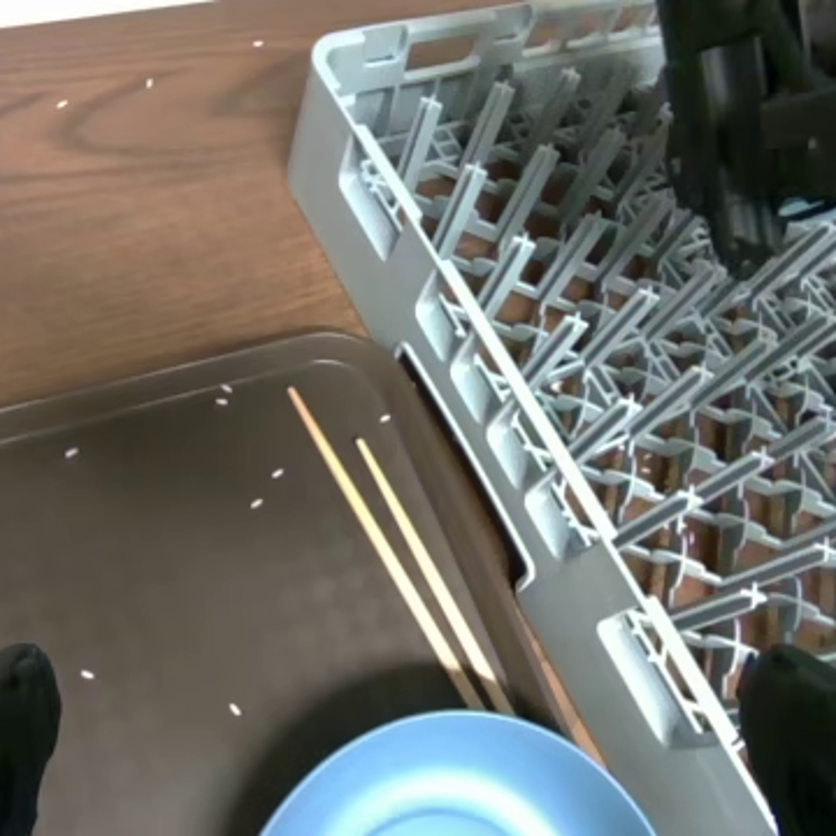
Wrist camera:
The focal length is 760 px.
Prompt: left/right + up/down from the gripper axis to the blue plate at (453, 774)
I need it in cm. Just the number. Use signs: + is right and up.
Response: (2.3, -22.8)

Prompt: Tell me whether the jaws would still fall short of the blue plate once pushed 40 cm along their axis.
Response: No

